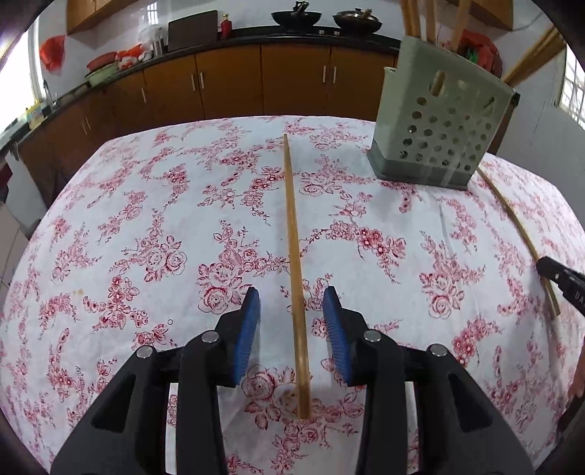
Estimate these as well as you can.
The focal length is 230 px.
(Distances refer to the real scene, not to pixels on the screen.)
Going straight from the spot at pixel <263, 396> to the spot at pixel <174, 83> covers 60 inches.
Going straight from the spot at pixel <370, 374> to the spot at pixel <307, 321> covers 2 inches.
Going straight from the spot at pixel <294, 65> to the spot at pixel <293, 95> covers 8 inches.
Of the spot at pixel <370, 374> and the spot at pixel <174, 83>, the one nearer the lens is the spot at pixel <370, 374>.
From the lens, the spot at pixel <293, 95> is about 44 inches away.
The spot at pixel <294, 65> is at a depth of 38 inches.
